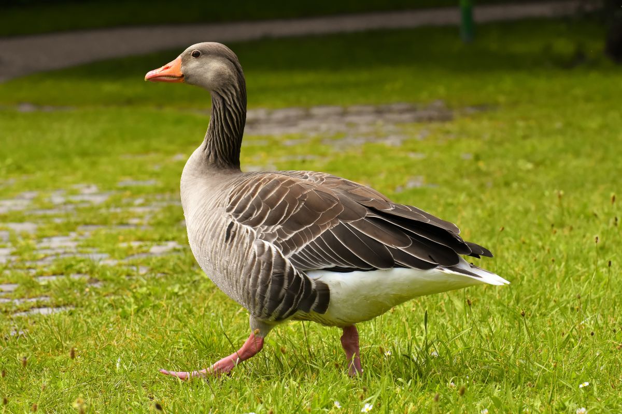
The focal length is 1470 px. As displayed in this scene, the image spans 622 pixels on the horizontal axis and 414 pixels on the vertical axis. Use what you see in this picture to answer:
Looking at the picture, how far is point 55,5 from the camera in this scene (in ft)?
227

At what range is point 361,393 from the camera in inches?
254

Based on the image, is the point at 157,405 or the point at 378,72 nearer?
the point at 157,405

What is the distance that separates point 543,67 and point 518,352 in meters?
33.0

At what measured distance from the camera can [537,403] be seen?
20.5 ft

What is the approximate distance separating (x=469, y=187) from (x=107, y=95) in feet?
72.3

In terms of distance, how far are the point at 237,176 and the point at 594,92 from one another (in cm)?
2438

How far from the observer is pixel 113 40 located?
181ft

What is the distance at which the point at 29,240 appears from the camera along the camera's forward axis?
44.7 ft

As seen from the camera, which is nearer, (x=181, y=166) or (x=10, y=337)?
(x=10, y=337)

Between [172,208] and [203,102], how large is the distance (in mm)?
18723

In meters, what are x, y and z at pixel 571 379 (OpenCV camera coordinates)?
(1.22, 0.81, 6.87)

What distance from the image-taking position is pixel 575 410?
20.3 feet

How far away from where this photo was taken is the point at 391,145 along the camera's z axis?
920 inches

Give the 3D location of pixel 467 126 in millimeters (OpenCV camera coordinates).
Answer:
(2725, -1401, 25625)

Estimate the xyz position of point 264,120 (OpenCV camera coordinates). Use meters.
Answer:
(-0.95, -1.76, 29.95)

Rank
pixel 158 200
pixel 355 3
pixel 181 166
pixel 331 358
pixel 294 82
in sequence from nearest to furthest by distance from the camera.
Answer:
pixel 331 358 → pixel 158 200 → pixel 181 166 → pixel 294 82 → pixel 355 3

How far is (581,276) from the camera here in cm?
995

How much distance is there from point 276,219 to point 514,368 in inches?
52.9

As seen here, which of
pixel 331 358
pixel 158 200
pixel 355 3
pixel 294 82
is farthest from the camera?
pixel 355 3

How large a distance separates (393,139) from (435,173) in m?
5.81

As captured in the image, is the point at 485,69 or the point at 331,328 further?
the point at 485,69

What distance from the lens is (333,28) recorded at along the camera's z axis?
55781mm
